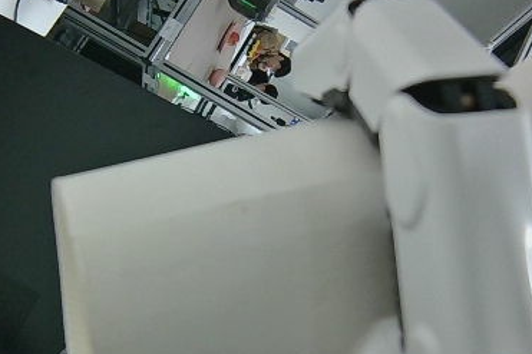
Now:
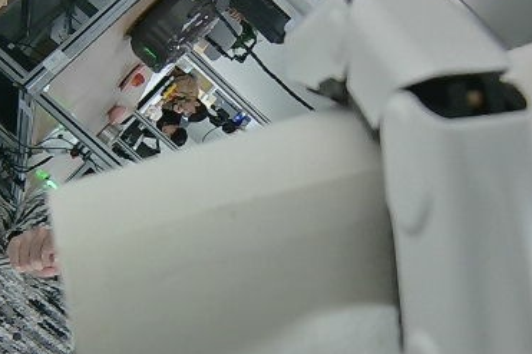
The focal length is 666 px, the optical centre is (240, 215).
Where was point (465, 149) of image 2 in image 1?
moved
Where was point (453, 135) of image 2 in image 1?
moved
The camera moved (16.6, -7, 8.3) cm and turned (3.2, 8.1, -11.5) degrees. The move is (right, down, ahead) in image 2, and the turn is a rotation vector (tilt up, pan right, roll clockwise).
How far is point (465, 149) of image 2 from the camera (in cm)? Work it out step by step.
Match in image 1: it moved, so can't triangulate
Depth ≈ 8.5 cm
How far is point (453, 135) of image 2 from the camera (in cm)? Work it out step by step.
Match in image 1: it moved, so can't triangulate
Depth ≈ 8.5 cm
